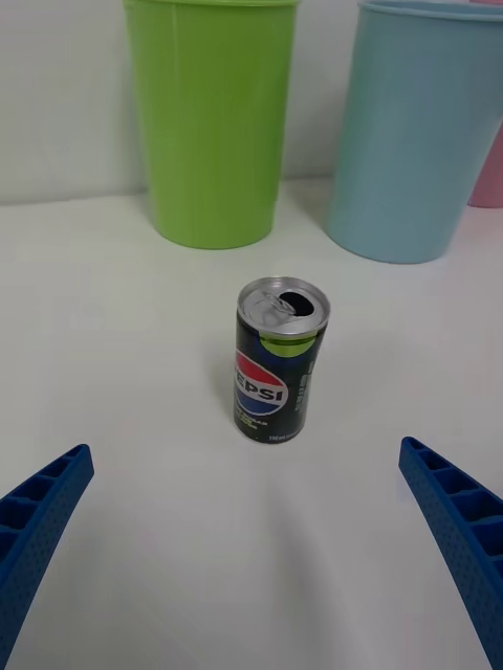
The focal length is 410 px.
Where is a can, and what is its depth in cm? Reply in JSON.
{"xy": [277, 372], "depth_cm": 23.0}
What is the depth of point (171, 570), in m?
0.211
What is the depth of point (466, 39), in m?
0.319
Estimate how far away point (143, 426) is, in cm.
27.9
